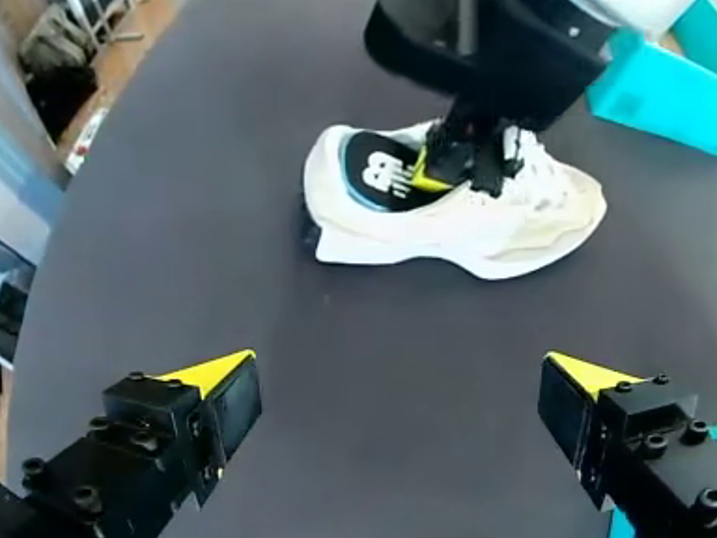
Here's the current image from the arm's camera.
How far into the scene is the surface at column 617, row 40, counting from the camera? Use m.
0.345 meters

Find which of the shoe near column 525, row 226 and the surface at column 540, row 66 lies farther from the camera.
the shoe near column 525, row 226

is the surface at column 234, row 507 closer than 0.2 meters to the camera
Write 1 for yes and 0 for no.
0

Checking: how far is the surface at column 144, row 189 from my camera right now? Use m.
0.385 meters

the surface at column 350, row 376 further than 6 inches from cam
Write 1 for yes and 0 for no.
1

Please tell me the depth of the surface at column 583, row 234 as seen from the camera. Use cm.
32.3 centimeters

